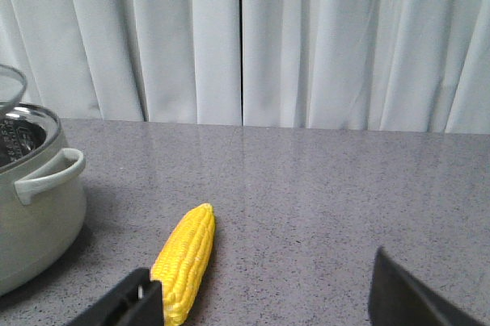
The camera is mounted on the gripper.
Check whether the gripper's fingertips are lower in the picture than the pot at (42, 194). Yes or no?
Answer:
yes
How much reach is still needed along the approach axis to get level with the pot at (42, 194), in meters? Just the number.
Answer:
0.241
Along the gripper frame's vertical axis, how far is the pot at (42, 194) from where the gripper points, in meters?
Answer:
0.066 down
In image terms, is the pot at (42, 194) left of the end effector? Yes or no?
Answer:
yes
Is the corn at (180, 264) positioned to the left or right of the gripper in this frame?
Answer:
left
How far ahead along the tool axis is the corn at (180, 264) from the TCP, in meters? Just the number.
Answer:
0.218
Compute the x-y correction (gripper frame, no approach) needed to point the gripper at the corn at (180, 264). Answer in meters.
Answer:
0.074 left, then 0.126 down
